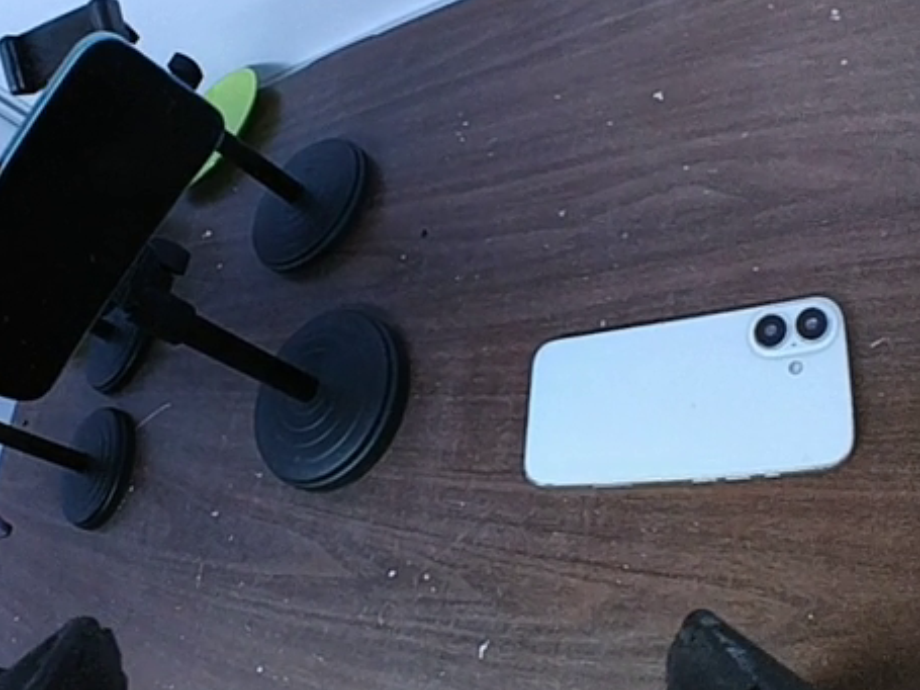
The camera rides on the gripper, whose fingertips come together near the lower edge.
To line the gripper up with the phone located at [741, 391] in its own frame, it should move 5.6 inches right and 1.9 inches down.
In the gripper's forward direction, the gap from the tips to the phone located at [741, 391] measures 5.9 inches.
